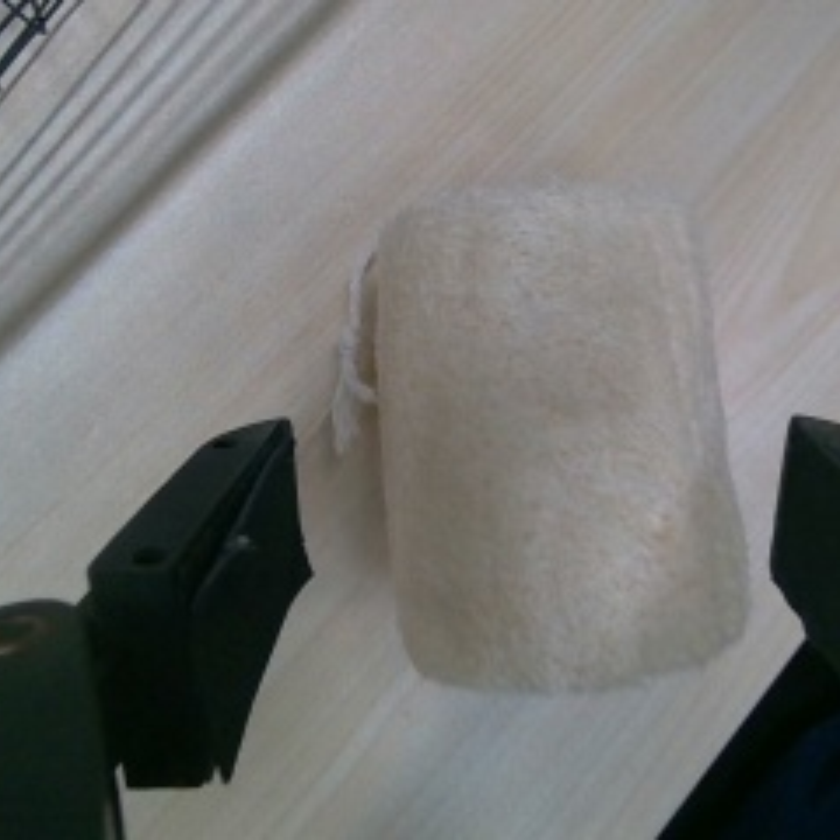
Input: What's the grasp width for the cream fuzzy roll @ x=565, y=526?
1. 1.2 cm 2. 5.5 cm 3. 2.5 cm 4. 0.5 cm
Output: 2.
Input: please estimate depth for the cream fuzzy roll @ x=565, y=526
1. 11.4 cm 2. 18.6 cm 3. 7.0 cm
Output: 1.
